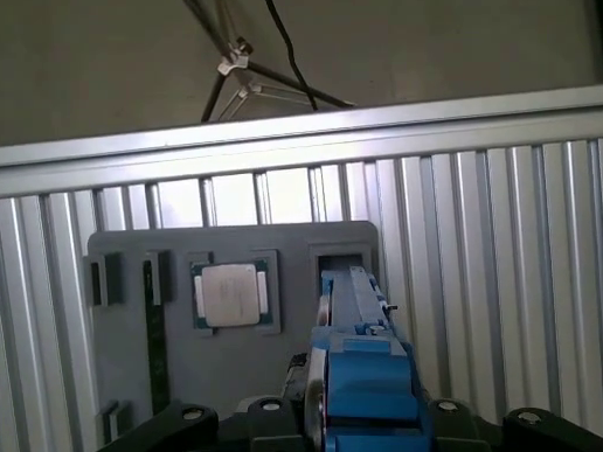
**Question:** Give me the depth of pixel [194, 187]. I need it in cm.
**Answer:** Roughly 33.3 cm.

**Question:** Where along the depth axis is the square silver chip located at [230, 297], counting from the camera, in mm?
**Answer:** Roughly 313 mm.

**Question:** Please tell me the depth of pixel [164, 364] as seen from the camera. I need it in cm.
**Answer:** Roughly 32.3 cm.

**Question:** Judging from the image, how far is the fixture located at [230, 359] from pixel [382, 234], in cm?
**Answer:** Roughly 14.0 cm.

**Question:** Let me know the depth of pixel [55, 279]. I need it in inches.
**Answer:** Roughly 13.3 in.

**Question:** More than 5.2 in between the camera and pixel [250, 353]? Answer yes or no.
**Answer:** Yes.

